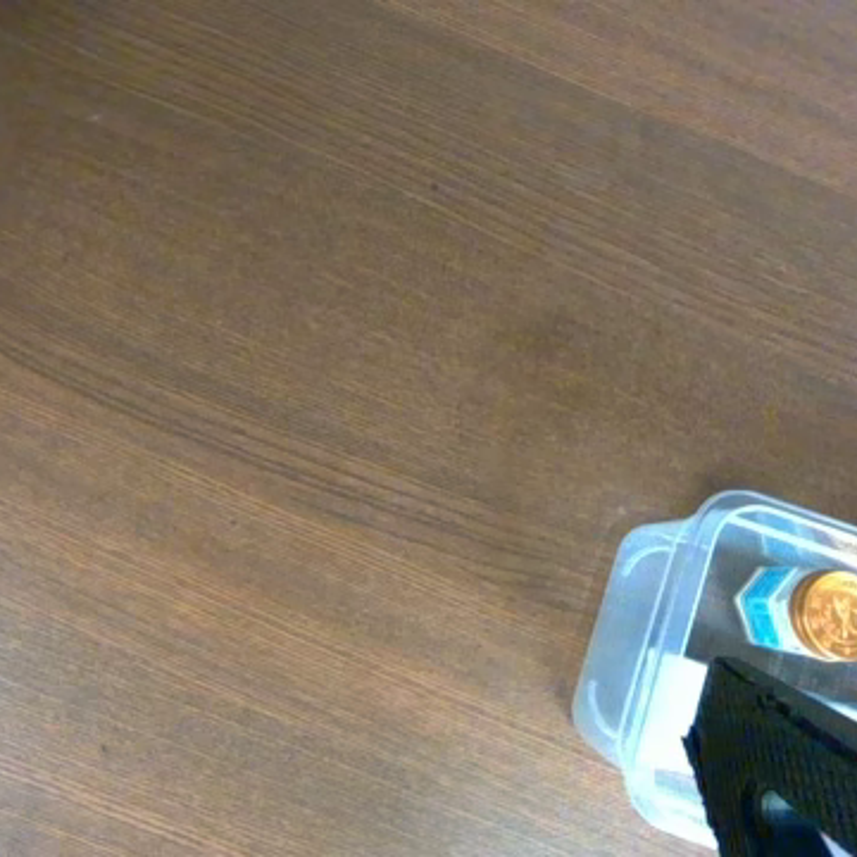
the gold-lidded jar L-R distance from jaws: Right 23 centimeters
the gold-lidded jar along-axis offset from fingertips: 20 centimeters
